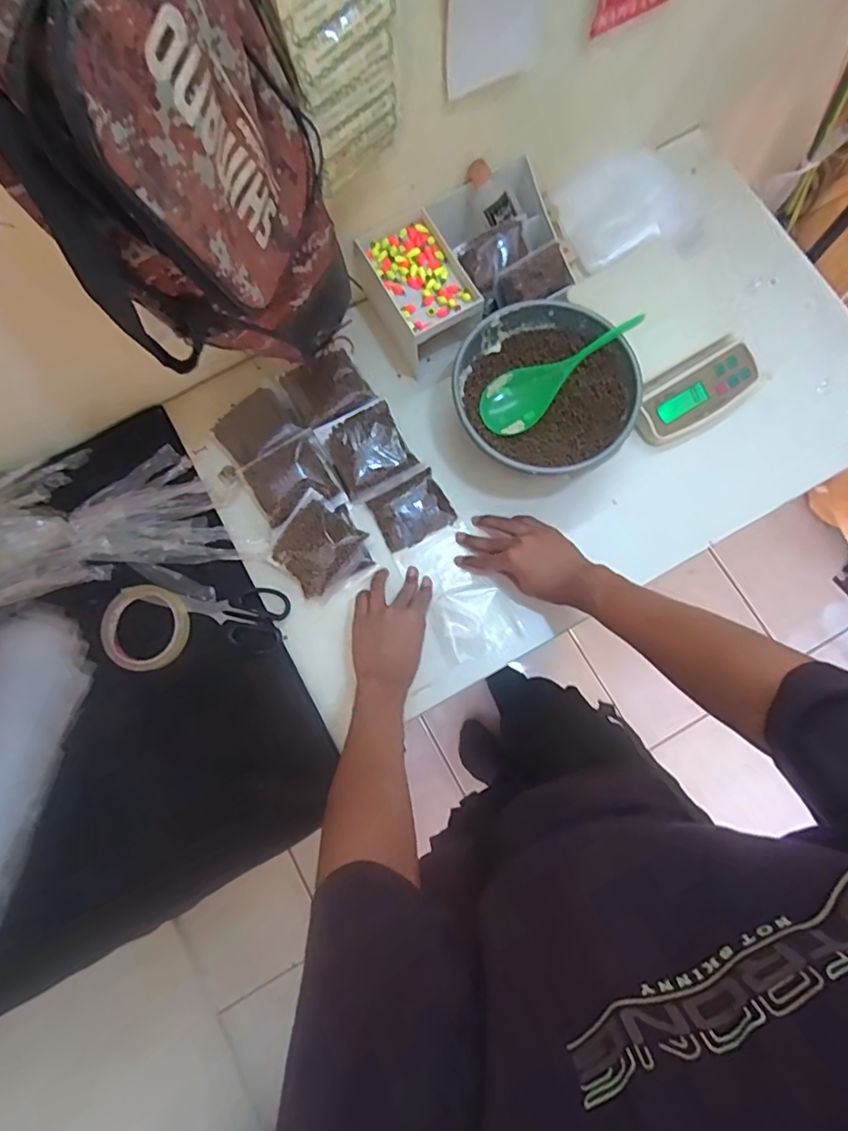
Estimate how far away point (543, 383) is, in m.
0.620
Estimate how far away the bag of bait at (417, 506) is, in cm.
68.6
